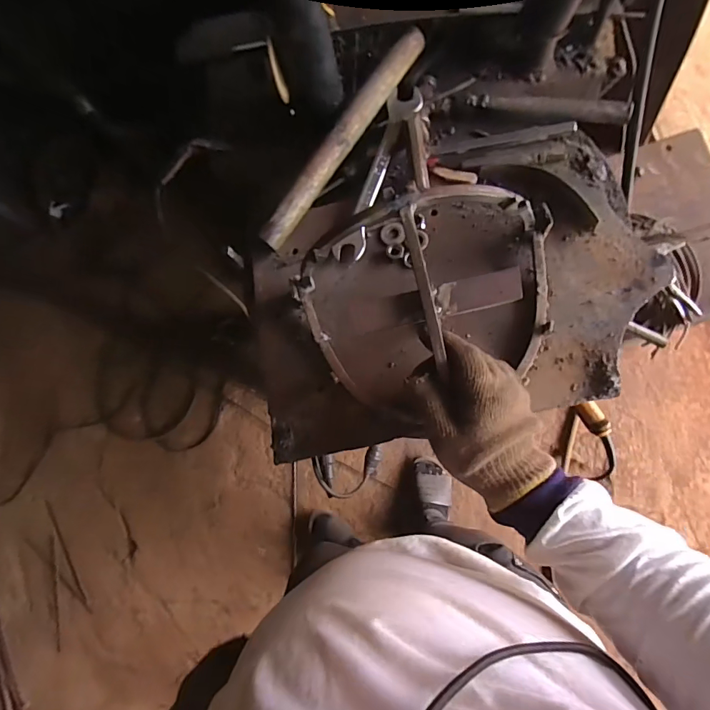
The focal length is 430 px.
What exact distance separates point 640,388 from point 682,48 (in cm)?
76.3

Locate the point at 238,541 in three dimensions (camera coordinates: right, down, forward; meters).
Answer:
(-0.337, 0.537, 1.238)

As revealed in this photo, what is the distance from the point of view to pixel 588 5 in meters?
0.487

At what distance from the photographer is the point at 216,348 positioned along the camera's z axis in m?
1.301

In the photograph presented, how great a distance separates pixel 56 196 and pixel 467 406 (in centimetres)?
148.3

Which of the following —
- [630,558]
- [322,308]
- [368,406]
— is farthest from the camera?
[322,308]

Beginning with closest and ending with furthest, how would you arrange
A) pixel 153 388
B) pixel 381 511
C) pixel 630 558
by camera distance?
1. pixel 630 558
2. pixel 381 511
3. pixel 153 388

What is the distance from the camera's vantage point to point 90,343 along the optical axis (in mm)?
1423

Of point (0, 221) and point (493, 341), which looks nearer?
point (493, 341)

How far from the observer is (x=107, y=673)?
1180 millimetres

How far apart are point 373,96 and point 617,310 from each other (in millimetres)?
345

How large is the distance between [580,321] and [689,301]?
383 mm

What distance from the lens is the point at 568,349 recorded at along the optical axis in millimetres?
422

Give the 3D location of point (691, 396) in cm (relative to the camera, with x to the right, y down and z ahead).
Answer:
(88.3, 10.8, 112.8)

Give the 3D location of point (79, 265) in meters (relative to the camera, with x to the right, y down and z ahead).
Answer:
(-0.893, -0.291, 1.391)

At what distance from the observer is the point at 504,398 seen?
35.0 cm

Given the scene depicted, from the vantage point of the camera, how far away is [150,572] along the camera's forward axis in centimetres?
127.3

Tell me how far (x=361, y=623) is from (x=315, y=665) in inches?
1.37

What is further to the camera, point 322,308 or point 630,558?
point 322,308

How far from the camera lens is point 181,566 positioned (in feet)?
4.152

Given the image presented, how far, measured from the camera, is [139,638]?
1.231 m

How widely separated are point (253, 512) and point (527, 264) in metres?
1.078
